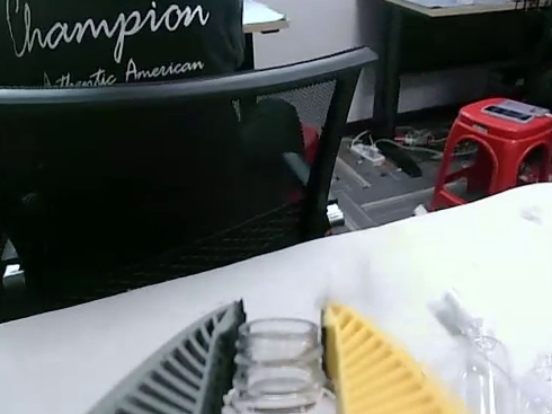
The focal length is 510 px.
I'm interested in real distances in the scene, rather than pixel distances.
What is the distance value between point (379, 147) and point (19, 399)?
1.894 meters

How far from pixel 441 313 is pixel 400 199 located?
4.669ft

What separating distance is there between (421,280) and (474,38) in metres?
1.907

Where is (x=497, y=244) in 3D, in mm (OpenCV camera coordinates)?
(226, 38, 513)

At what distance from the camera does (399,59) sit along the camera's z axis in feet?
6.769

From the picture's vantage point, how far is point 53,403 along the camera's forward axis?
41.9 cm

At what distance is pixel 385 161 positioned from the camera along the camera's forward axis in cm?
205.1

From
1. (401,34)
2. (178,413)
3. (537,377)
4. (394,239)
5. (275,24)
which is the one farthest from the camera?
(401,34)

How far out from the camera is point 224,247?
650mm

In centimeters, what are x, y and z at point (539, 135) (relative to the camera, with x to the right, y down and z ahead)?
(79.9, -21.6, 152.3)

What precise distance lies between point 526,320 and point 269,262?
24.5cm

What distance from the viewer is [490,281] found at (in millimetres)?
471

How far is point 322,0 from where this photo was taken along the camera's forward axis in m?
2.001

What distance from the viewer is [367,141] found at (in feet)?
7.226

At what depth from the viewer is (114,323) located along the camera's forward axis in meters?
0.484

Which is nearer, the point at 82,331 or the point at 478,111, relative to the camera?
the point at 82,331

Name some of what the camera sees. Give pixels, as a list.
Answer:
- clear bottle (278, 372)

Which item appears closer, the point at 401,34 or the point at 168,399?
the point at 168,399
